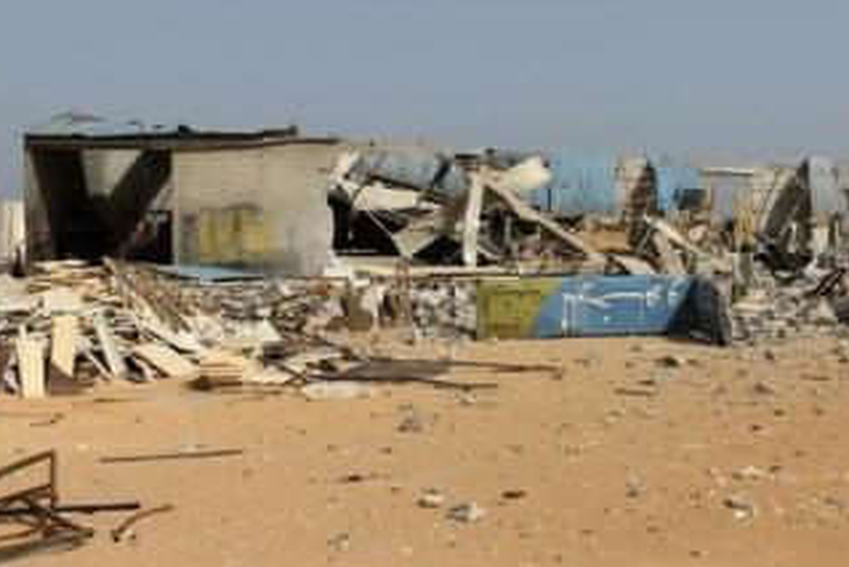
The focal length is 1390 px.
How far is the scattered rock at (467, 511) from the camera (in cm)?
790.0
